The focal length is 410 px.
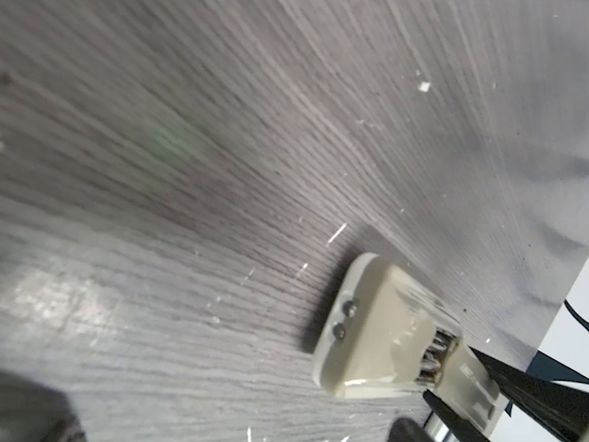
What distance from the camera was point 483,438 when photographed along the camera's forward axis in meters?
0.196

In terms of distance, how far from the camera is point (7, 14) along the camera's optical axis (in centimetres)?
5.5

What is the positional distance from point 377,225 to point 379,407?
13.6cm

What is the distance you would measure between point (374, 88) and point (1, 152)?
105mm

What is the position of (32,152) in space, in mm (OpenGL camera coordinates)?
(-45, 11, -65)

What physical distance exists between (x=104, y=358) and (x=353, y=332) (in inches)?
3.31

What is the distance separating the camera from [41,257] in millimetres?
73

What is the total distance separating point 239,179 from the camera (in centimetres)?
10.4

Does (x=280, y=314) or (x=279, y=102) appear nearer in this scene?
(x=279, y=102)

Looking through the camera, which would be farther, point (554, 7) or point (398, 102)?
point (554, 7)

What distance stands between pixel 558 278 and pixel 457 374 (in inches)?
18.23

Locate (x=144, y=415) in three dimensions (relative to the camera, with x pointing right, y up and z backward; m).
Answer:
(-0.042, -0.050, -0.110)

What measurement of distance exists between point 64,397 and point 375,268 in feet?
0.344

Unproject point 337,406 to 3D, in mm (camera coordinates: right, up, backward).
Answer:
(19, -84, -210)

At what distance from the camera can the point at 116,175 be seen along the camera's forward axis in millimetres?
78

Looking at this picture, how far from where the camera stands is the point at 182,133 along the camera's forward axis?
0.281 feet

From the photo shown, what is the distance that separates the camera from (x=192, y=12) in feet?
0.254

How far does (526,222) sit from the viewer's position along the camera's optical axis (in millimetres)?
342

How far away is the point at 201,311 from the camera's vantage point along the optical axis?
0.368 ft

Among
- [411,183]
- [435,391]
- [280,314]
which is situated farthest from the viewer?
[435,391]

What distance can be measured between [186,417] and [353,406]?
12.4cm

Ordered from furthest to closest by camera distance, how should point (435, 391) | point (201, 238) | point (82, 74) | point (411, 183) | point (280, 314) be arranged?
point (435, 391) → point (411, 183) → point (280, 314) → point (201, 238) → point (82, 74)

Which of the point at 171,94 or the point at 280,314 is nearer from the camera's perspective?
the point at 171,94
